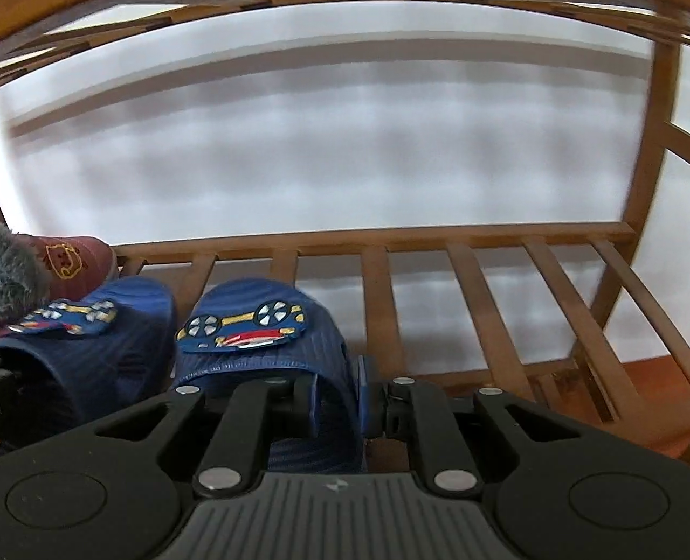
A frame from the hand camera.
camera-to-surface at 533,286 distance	0.41 m
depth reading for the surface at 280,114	0.31 m
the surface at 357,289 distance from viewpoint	0.42 m
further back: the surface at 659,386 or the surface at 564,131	the surface at 659,386
